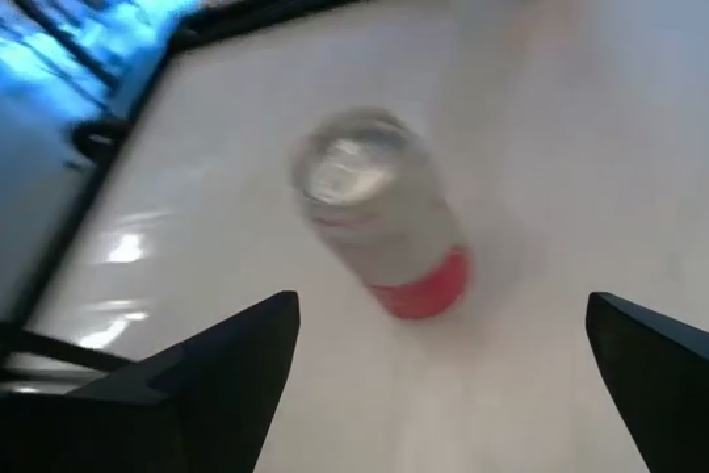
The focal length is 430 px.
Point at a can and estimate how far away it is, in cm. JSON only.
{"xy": [377, 210], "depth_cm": 17.8}
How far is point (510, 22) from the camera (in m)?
0.40
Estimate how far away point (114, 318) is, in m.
0.37
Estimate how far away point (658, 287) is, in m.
0.24
